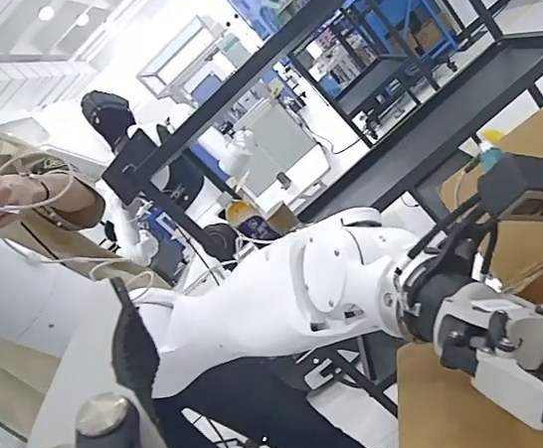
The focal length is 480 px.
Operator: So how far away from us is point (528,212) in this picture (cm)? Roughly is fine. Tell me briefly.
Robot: Roughly 28 cm from the viewpoint.
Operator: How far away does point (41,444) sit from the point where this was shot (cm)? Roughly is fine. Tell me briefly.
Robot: Around 9 cm.
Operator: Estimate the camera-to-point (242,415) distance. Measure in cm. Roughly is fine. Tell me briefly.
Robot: It's about 104 cm away.
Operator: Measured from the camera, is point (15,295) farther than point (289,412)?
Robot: no
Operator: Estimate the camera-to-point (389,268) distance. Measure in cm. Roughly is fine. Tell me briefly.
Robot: The depth is 36 cm.
